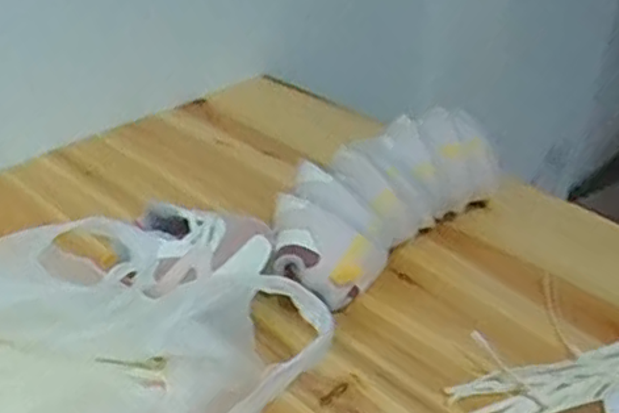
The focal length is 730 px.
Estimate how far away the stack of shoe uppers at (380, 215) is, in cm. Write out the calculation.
Edge pixels: (272, 272), (472, 118)
True size ≈ 22.6 cm
Size in pixels = √((472 - 272)² + (272 - 118)²) = 252 px
Distance = focal length × true size / size in pixels = 730 × 22.6 / 252 = 65.5 cm
